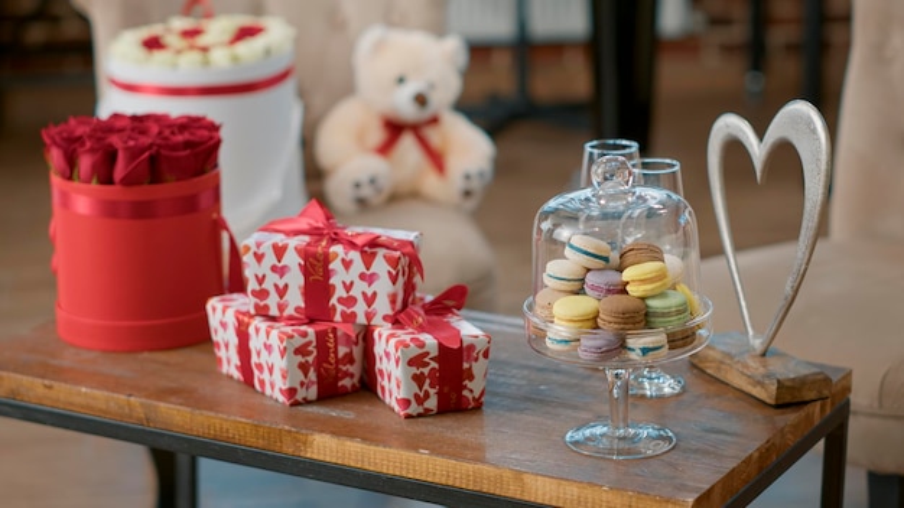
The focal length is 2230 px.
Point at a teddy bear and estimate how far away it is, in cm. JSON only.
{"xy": [403, 126], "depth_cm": 327.0}
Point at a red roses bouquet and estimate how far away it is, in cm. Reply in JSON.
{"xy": [136, 230], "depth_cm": 244.1}
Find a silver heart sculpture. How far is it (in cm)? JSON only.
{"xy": [816, 192], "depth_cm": 223.5}
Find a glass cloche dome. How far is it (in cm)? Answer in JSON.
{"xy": [617, 273], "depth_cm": 212.0}
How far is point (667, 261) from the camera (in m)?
2.149
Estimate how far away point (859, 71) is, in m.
3.066
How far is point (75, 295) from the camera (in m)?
2.481
